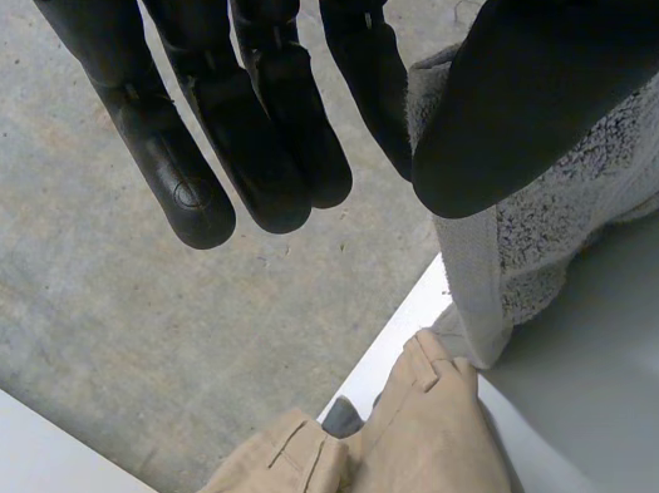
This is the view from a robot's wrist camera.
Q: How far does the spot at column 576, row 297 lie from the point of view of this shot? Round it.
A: 30 centimeters
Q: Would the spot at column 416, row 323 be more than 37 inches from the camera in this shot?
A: no
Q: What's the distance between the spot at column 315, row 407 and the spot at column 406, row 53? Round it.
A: 45 centimeters
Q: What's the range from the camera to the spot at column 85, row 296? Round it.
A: 57 centimeters
